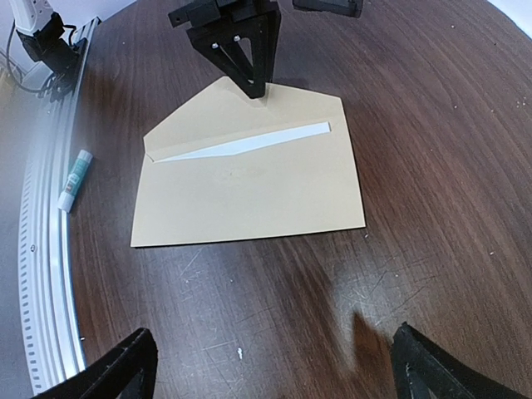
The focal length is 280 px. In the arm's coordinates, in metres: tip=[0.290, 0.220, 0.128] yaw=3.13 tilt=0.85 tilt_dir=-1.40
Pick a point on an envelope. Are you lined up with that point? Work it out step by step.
Envelope: at (238, 168)
Going straight down, the gripper lands at: (305, 330)
Gap right in the image ≈ -0.055 m
Gap up in the image ≈ 0.143 m
Image right, in the arm's axes = (cos(yaw), sin(yaw)) = (cos(3.13), sin(3.13)) = (-1.000, 0.012)
Image up, in the arm's axes = (-sin(yaw), cos(yaw)) = (-0.012, -1.000)
Move = gap right × image right + gap up × image up = -0.055 × (-1.000, 0.012) + 0.143 × (-0.012, -1.000) = (0.053, -0.144) m
Target = tip + move = (0.290, 0.220) + (0.053, -0.144) = (0.343, 0.076) m
Length of the move = √(0.053² + (-0.144)²) = 0.153 m
Lined up (within 0.02 m)? 0.153 ≥ 0.02, so no
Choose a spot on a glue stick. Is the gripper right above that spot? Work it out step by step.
Glue stick: at (78, 170)
Going straight down, the gripper lands at: (305, 330)
Gap right in the image ≈ -0.272 m
Gap up in the image ≈ 0.170 m
Image right, in the arm's axes = (cos(yaw), sin(yaw)) = (cos(3.13), sin(3.13)) = (-1.000, 0.012)
Image up, in the arm's axes = (-sin(yaw), cos(yaw)) = (-0.012, -1.000)
Move = gap right × image right + gap up × image up = -0.272 × (-1.000, 0.012) + 0.170 × (-0.012, -1.000) = (0.270, -0.173) m
Target = tip + move = (0.290, 0.220) + (0.270, -0.173) = (0.560, 0.047) m
Length of the move = √(0.270² + (-0.173)²) = 0.321 m
Lined up (within 0.02 m)? 0.321 ≥ 0.02, so no
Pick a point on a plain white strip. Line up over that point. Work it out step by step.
Plain white strip: at (241, 145)
Going straight down, the gripper lands at: (305, 330)
Gap right in the image ≈ -0.053 m
Gap up in the image ≈ 0.168 m
Image right, in the arm's axes = (cos(yaw), sin(yaw)) = (cos(3.13), sin(3.13)) = (-1.000, 0.012)
Image up, in the arm's axes = (-sin(yaw), cos(yaw)) = (-0.012, -1.000)
Move = gap right × image right + gap up × image up = -0.053 × (-1.000, 0.012) + 0.168 × (-0.012, -1.000) = (0.051, -0.169) m
Target = tip + move = (0.290, 0.220) + (0.051, -0.169) = (0.341, 0.051) m
Length of the move = √(0.051² + (-0.169)²) = 0.177 m
Lined up before moving (within 0.02 m)? 0.177 ≥ 0.02, so no
